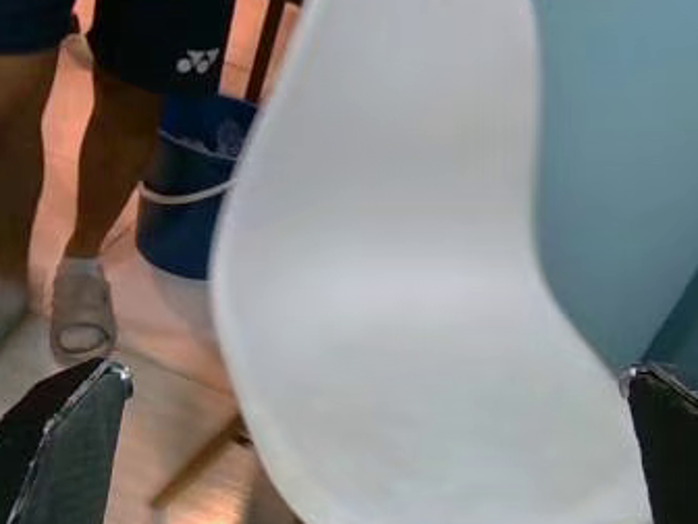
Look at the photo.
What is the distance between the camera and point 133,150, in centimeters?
115.5 cm.

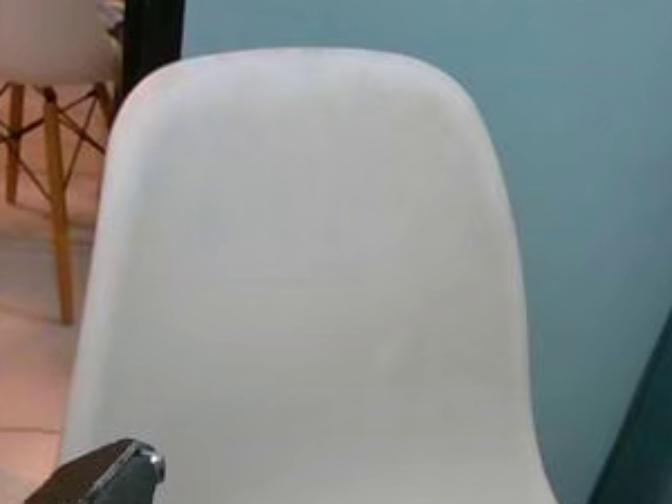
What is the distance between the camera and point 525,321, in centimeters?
64.6 cm.

